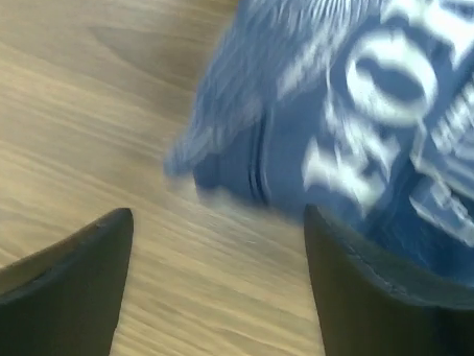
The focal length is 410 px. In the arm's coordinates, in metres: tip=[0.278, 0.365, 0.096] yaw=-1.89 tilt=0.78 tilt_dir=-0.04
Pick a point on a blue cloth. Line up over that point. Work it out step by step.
Blue cloth: pixel (381, 89)
Going straight down, the gripper lands at: (239, 197)
Offset right in the image ≈ 0.057 m
Offset up in the image ≈ 0.045 m
Image right, in the arm's axes = (cos(yaw), sin(yaw)) = (cos(-1.89), sin(-1.89)) = (-0.314, -0.949)
Image up, in the arm's axes = (-sin(yaw), cos(yaw)) = (0.949, -0.314)
Move = offset right · image right + offset up · image up = 0.057 · (-0.314, -0.949) + 0.045 · (0.949, -0.314) = (0.025, -0.068) m
Target = tip + move = (0.278, 0.365) + (0.025, -0.068) = (0.303, 0.297) m
Distance to move = √(0.025² + (-0.068)²) = 0.072 m
Lined up already (within 0.02 m)? 0.072 ≥ 0.02, so no
